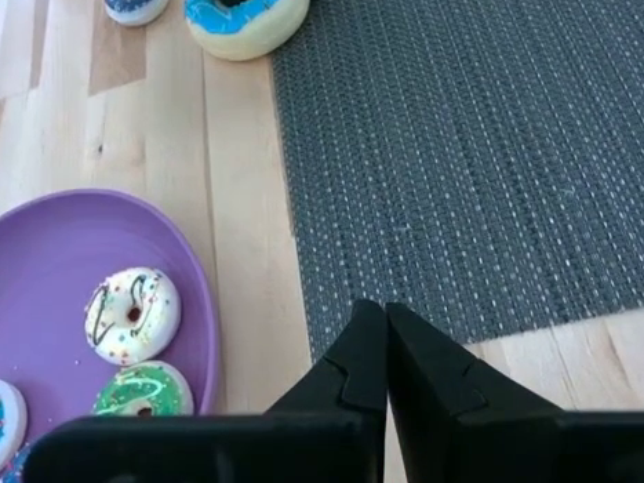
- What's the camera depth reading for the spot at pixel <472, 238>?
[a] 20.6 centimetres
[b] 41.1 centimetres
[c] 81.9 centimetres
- a
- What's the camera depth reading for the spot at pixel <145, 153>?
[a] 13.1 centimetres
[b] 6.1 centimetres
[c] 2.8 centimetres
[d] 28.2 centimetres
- d
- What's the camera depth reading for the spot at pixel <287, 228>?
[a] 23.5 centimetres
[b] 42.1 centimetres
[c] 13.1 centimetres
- a
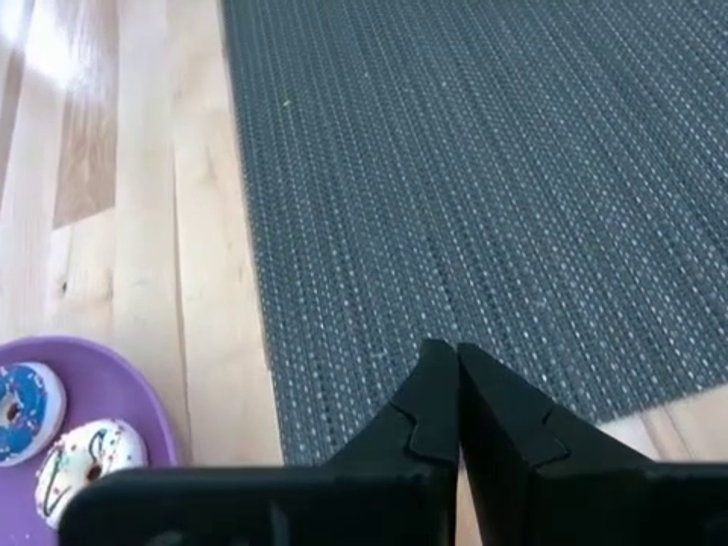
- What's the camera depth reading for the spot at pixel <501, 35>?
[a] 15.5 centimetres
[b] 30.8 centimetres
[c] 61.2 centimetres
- b
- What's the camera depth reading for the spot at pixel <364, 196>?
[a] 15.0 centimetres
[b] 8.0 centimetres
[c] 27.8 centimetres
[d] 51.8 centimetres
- c
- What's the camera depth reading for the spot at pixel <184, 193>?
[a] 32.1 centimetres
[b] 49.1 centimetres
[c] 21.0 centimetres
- a
